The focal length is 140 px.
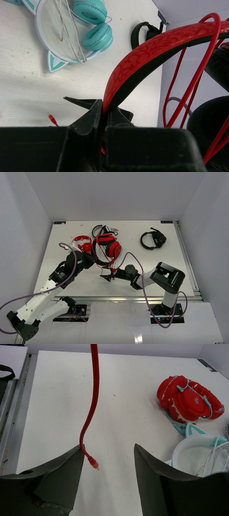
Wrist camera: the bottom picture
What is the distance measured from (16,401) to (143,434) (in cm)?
30.8

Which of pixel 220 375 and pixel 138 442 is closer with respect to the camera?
pixel 138 442

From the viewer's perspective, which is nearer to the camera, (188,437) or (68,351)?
(188,437)

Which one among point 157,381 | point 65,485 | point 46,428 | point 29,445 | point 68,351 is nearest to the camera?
point 65,485

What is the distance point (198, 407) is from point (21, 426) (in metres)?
0.387

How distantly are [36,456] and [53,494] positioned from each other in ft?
0.666

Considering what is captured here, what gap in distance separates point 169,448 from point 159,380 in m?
0.274

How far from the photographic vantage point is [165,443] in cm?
30.5

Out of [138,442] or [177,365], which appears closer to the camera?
[138,442]

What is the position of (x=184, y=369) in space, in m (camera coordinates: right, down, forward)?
(0.279, -0.251, 0.553)

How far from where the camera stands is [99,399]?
0.363 m

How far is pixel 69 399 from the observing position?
0.345m

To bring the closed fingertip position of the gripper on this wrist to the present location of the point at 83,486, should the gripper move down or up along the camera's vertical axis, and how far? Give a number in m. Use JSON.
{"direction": "down", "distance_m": 0.072}

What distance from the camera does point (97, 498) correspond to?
0.217 meters

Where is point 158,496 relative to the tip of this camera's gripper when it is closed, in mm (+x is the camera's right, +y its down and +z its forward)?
(29, 16, -78)

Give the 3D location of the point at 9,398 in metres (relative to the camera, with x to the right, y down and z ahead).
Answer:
(-0.248, -0.080, 0.327)

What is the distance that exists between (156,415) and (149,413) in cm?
1.9

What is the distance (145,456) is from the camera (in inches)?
4.17

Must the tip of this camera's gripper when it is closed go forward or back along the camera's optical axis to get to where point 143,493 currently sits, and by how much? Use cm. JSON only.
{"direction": "back", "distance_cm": 4.6}

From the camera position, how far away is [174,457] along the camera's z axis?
0.254 metres

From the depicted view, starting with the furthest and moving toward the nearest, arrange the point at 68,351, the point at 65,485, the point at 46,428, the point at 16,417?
the point at 68,351 > the point at 16,417 > the point at 46,428 > the point at 65,485

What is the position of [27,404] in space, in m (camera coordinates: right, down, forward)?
(-0.203, -0.064, 0.325)

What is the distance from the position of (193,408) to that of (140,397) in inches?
5.48

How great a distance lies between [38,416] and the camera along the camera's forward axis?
0.298m

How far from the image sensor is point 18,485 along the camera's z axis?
4.8cm

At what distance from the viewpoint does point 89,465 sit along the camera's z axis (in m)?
0.248

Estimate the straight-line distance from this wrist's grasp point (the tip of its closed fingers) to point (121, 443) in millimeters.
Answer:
140
